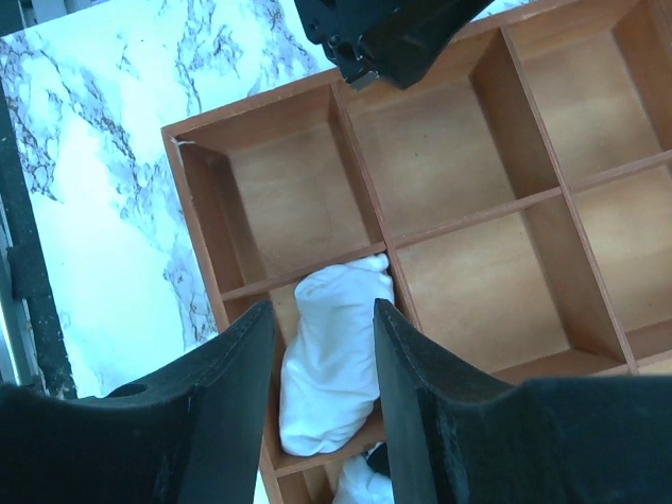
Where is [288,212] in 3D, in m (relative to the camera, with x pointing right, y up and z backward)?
(-0.028, 0.023, -0.243)

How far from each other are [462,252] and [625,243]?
9.1cm

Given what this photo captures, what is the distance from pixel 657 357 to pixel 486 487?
0.204m

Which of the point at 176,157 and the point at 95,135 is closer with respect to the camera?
the point at 176,157

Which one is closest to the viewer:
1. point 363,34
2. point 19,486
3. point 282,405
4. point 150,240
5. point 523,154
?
point 19,486

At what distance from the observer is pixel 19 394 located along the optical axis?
1.41 inches

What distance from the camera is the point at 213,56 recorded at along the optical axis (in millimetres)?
260

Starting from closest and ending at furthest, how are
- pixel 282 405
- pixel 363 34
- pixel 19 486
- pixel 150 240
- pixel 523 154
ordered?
pixel 19 486 → pixel 363 34 → pixel 282 405 → pixel 523 154 → pixel 150 240

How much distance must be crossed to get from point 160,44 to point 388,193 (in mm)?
173

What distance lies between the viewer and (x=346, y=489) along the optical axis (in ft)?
0.630

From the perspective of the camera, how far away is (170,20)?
0.263m

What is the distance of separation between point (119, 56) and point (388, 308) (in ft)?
0.818

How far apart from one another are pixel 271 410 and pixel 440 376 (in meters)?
0.142

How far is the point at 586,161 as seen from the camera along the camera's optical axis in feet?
0.768

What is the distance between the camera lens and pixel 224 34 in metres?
0.260

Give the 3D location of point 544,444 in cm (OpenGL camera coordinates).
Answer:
(1.6, -1.5, -3.2)

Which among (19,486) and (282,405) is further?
(282,405)

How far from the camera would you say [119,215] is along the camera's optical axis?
0.254 m

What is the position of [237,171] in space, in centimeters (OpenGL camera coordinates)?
(-5.8, 4.8, -24.6)

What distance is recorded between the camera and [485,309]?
9.12 inches

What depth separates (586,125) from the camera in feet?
0.773

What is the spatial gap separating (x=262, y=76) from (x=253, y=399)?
209 millimetres
